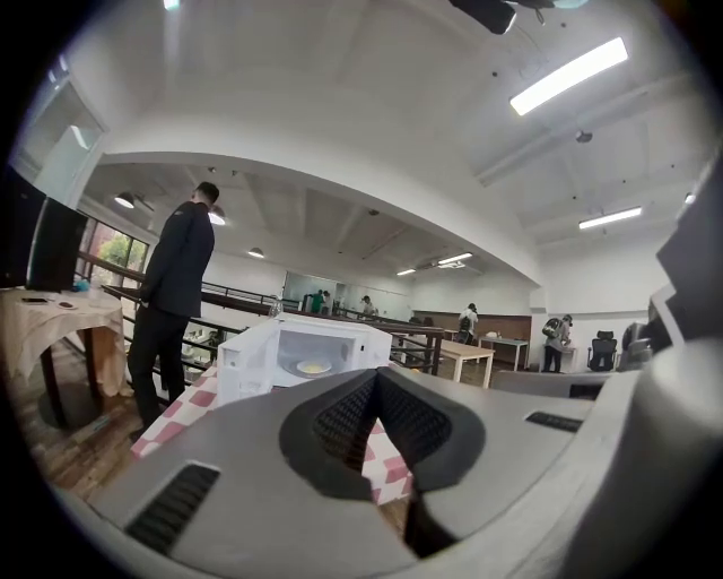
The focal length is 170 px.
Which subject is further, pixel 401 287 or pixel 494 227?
pixel 401 287

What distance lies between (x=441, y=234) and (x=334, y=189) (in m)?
1.338

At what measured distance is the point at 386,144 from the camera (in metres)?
1.624

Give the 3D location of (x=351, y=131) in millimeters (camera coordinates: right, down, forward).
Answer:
(-212, -1637, 1459)

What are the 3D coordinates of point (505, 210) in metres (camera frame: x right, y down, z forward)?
(2.473, -1.356, 2.525)

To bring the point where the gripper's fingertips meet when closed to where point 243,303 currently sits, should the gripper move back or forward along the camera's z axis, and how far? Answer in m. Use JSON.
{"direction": "forward", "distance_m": 0.819}

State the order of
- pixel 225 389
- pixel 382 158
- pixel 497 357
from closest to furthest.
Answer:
pixel 225 389 → pixel 382 158 → pixel 497 357

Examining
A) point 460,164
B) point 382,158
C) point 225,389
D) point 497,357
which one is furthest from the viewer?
point 497,357

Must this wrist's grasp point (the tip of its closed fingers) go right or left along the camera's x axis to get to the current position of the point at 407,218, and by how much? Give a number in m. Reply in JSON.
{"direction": "right", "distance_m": 0.384}

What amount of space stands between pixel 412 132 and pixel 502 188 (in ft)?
5.831

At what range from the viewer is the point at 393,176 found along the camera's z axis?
1624mm

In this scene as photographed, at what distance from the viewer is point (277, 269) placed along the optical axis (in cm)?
453.7

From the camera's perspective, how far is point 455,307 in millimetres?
5179

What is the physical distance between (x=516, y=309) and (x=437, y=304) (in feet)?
7.705

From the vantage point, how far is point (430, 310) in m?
5.218

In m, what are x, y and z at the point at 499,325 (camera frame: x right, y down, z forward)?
(3.724, 1.194, 4.197)

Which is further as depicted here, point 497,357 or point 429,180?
point 497,357

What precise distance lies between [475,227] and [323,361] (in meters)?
2.412

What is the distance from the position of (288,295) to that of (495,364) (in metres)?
6.018

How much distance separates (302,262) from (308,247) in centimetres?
51.6

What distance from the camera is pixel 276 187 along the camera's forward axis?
9.347 feet

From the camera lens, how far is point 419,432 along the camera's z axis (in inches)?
2.51

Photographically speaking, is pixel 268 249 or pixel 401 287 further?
pixel 401 287

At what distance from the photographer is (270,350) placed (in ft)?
1.532

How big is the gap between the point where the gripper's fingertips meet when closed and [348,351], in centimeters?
60.0

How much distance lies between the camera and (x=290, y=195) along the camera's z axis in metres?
3.079

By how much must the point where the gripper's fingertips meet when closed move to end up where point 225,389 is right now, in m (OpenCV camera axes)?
(-0.209, 0.092, 0.059)
